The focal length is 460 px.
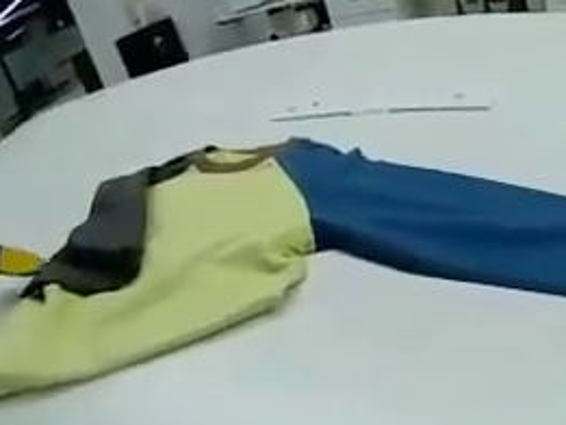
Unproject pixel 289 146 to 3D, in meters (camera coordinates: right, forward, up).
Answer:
(0.007, 0.468, 0.068)

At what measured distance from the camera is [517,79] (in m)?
0.512

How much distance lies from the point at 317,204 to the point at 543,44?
0.525m

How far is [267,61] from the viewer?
961 mm

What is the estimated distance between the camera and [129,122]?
0.913 metres

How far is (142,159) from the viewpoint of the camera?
2.195ft

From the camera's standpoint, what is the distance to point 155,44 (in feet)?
8.321

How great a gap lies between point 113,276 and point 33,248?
246 millimetres

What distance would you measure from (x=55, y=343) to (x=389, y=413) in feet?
0.801

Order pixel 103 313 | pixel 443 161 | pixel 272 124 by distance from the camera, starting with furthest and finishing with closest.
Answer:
1. pixel 272 124
2. pixel 443 161
3. pixel 103 313

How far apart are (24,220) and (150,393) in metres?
0.518

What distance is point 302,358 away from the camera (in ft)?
0.794

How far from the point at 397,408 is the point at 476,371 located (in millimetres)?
42

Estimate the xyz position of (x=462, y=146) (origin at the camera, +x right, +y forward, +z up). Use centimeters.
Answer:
(16.9, 40.8, 6.5)

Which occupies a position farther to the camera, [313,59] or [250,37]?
[250,37]

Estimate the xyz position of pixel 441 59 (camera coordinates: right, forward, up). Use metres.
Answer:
(0.245, 0.661, 0.243)

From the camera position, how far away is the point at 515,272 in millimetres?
240

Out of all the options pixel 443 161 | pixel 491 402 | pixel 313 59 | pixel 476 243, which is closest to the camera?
pixel 491 402

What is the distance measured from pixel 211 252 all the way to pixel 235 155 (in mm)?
184

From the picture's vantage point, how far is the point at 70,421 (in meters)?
0.254

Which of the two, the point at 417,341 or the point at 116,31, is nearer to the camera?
the point at 417,341

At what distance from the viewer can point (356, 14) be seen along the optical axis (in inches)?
86.68

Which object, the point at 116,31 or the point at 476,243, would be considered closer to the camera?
the point at 476,243
